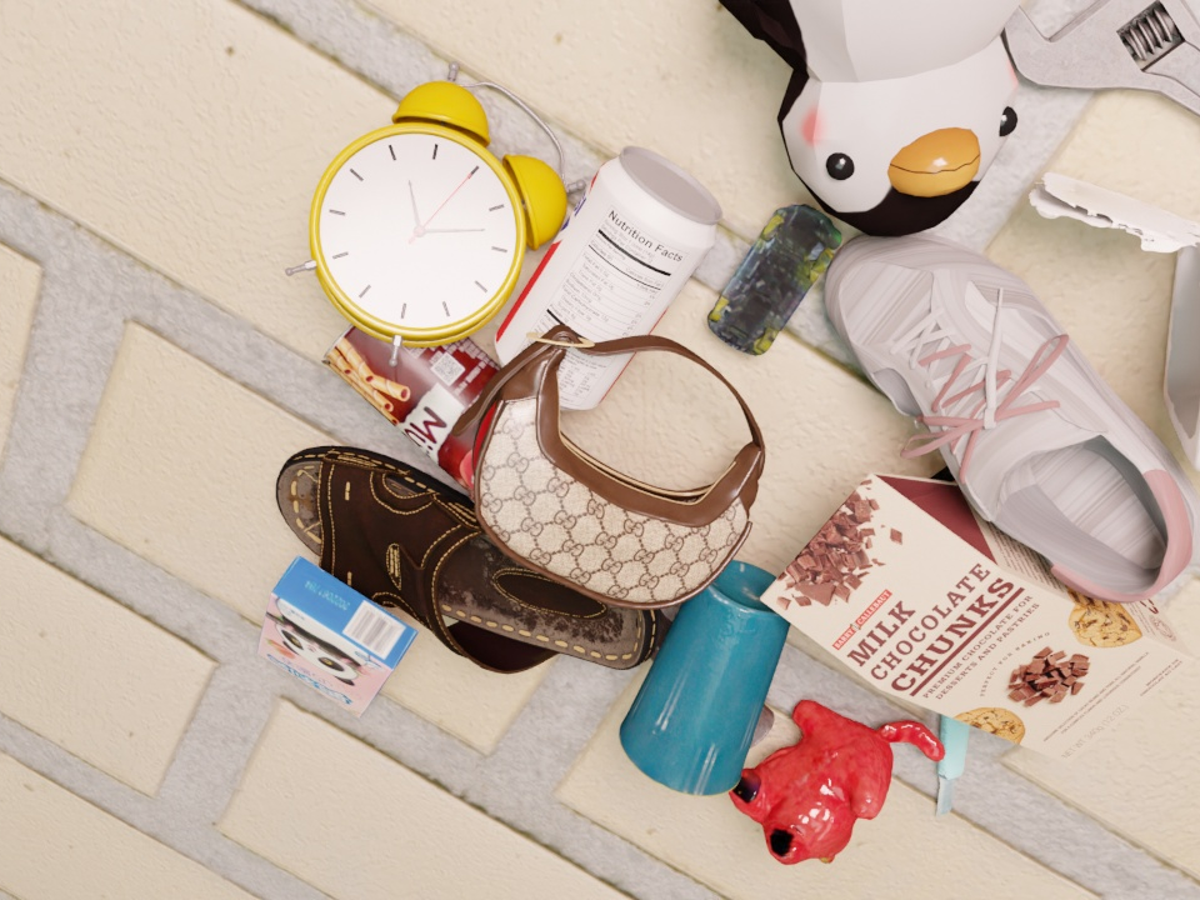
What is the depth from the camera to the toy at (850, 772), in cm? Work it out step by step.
Edge pixels: (774, 858), (921, 723)
Physical size across the line of sight ≈ 12.9 cm
Size in the image = √((921 − 774)² + (858 − 723)²) = 200 px
Focal length ≈ 1150 px
Depth = focal length × physical size / size in the image = 1150 × 12.9 / 200 = 74.2 cm
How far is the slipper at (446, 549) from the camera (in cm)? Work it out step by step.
Edge pixels: (281, 466), (628, 670)
Physical size across the line of sight ≈ 24.5 cm
Size in the image = √((628 − 281)² + (670 − 466)²) = 403 px
Depth = focal length × physical size / size in the image = 1150 × 24.5 / 403 = 69.9 cm
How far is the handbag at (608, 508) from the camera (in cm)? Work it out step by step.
Edge pixels: (450, 434), (762, 434)
Physical size across the line of sight ≈ 16.5 cm
Size in the image = 762 − 450 = 312 px
Depth = focal length × physical size / size in the image = 1150 × 16.5 / 312 = 60.8 cm
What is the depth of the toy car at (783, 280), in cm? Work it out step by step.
Edge pixels: (821, 211), (729, 345)
Physical size across the line of sight ≈ 8.6 cm
Size in the image = √((821 − 729)² + (345 − 211)²) = 163 px
Depth = focal length × physical size / size in the image = 1150 × 8.6 / 163 = 60.7 cm
